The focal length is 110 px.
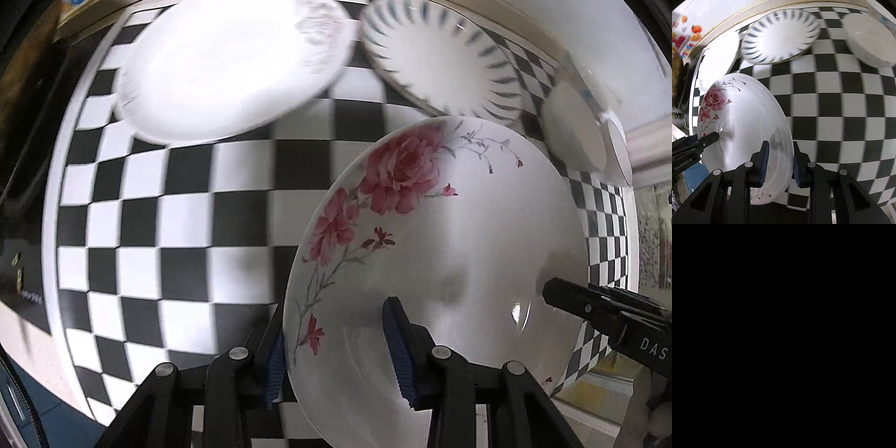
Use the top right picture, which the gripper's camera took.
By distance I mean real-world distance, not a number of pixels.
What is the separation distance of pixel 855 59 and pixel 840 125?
0.128 metres

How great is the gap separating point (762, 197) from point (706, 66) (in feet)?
1.405

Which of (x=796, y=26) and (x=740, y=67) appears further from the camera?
(x=740, y=67)

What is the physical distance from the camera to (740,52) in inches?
9.33

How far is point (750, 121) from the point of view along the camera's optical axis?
14.5 centimetres

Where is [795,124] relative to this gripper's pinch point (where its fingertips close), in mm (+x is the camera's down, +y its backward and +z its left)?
(-22, -52, -23)

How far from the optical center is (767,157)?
3.76 inches

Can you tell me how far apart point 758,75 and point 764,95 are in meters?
0.121

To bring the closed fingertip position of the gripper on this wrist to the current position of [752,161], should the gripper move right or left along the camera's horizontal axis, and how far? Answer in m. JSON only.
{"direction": "left", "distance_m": 0.022}

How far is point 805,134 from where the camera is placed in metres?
0.172

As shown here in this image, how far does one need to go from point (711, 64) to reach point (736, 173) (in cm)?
38.3

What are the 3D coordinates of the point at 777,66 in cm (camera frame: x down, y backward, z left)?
(-9.0, -19.8, 1.3)

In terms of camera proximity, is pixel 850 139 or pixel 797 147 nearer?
pixel 797 147

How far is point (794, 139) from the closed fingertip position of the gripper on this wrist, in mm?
55

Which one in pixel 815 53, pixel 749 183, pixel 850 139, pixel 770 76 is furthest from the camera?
pixel 770 76

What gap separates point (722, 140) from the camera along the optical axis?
16.8 cm

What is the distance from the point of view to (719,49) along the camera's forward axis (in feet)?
0.922

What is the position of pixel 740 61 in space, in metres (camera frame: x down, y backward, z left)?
(-0.130, -0.234, 0.109)

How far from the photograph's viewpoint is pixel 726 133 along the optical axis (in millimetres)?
165

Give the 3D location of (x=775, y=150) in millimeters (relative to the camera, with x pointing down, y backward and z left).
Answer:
(47, -125, 11)

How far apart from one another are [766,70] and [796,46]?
3.09 inches

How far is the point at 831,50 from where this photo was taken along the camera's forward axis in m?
0.163

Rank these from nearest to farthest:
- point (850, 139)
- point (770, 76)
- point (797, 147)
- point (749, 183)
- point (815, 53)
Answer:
point (749, 183)
point (797, 147)
point (850, 139)
point (815, 53)
point (770, 76)

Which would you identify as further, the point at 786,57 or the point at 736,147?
the point at 786,57

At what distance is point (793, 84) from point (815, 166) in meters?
0.144

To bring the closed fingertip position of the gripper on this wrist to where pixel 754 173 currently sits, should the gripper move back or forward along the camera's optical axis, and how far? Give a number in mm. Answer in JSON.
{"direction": "back", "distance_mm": 61}

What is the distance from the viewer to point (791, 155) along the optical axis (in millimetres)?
93
